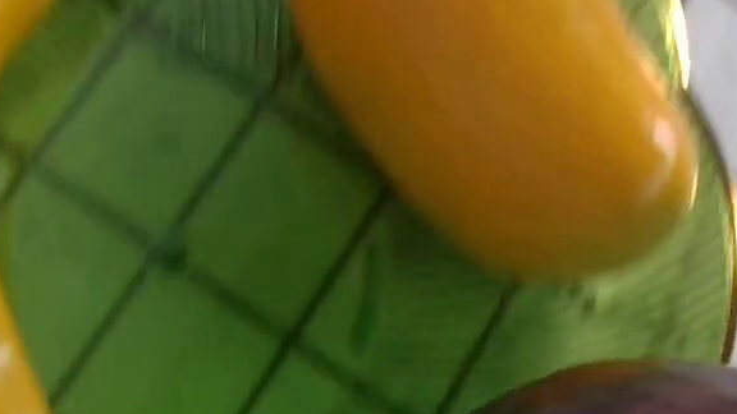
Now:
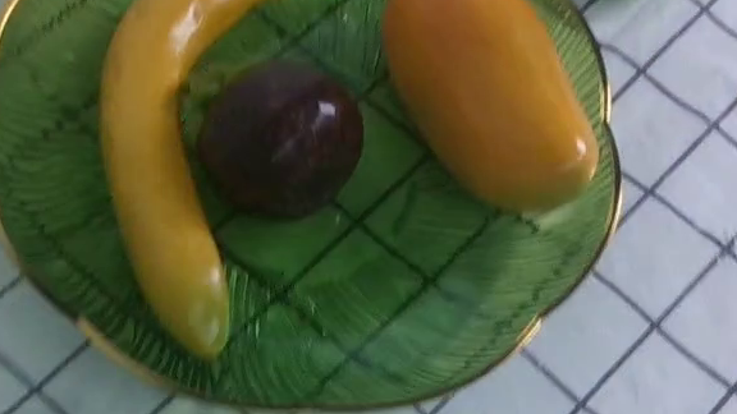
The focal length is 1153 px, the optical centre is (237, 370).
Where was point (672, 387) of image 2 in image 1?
out of view
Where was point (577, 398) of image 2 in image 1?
out of view
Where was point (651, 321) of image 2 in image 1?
out of view
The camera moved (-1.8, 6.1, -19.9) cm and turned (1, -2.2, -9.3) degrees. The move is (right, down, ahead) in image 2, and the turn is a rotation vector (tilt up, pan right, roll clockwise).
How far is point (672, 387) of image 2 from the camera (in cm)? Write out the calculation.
Match in image 1: out of view, so can't triangulate
Depth ≈ 47.9 cm
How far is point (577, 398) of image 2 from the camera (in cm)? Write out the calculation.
Match in image 1: out of view, so can't triangulate
Depth ≈ 47.5 cm
